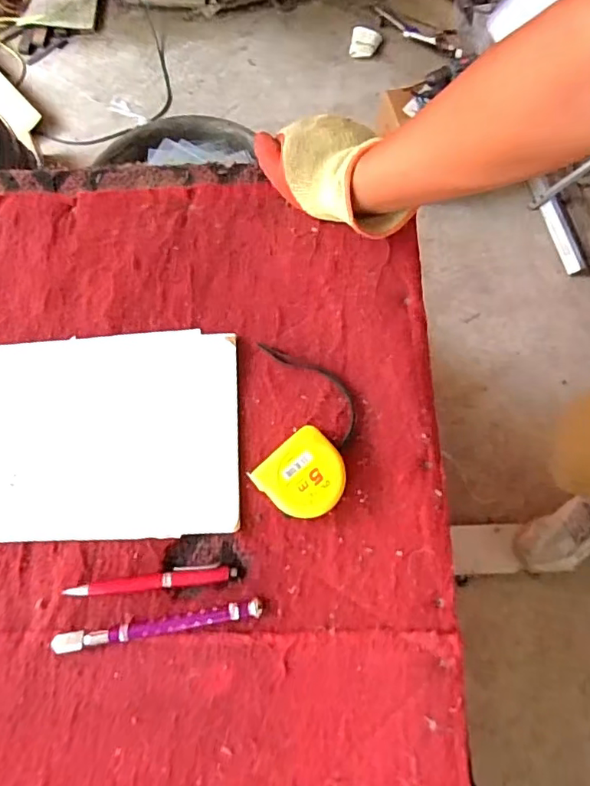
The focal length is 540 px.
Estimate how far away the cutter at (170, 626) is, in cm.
43.7
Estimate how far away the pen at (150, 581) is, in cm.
45.0
